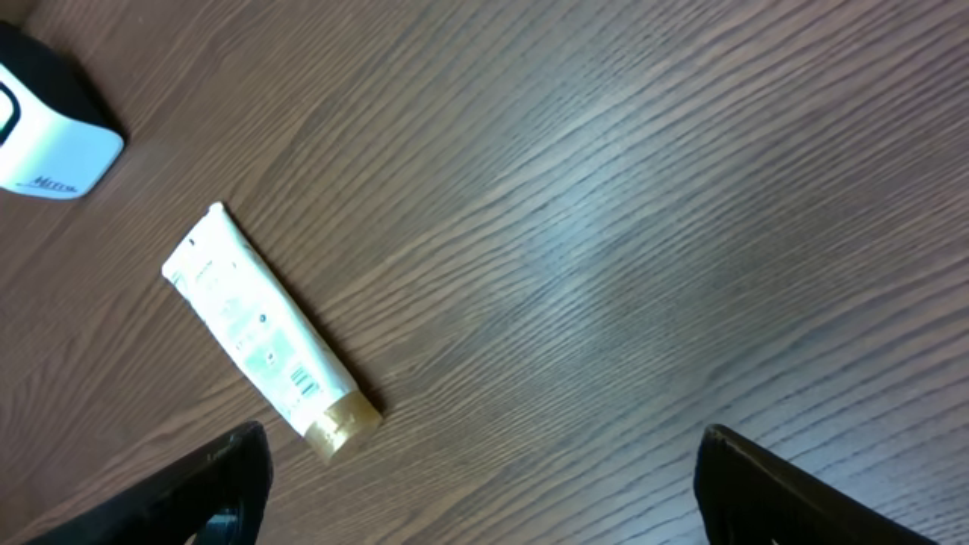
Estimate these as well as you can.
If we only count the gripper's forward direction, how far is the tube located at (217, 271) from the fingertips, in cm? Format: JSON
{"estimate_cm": 26.0}
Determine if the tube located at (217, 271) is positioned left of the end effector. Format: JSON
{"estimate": true}
